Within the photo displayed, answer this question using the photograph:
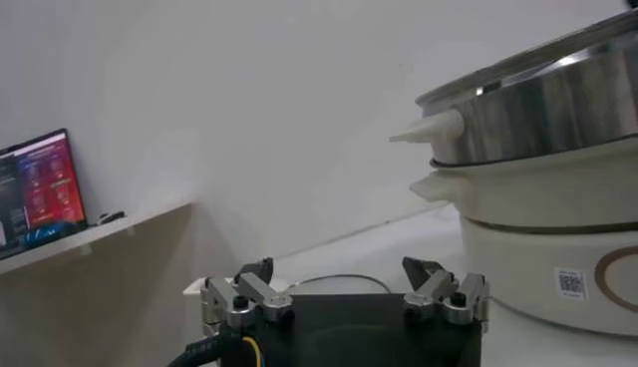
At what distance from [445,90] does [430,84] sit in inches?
18.48

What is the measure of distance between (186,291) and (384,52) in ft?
1.965

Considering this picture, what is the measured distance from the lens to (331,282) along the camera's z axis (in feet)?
1.768

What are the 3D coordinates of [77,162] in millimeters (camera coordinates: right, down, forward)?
(-618, -62, 816)

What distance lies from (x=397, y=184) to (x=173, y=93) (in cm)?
56.3

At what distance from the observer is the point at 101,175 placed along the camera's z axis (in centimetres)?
81.3

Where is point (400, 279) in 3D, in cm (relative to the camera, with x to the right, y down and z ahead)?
(11.3, 13.5, 47.3)

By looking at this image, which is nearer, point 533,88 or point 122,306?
point 533,88

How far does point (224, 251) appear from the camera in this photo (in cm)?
80.5

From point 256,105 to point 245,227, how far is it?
291 mm

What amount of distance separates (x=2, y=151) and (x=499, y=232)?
1133 millimetres

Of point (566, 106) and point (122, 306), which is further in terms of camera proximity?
point (122, 306)

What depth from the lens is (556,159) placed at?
8.36 inches

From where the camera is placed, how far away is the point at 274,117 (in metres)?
0.750

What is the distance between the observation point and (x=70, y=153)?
81.5cm

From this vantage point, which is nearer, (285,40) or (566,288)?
(566,288)

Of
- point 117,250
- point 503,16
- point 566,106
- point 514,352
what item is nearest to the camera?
point 566,106

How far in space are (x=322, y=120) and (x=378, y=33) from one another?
220 mm

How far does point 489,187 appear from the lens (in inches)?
10.29

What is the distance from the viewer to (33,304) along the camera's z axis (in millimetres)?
880

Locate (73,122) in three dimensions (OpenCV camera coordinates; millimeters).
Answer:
(-618, -159, 803)

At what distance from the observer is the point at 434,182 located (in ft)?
1.005

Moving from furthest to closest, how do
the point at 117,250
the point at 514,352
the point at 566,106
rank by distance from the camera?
the point at 117,250 → the point at 514,352 → the point at 566,106
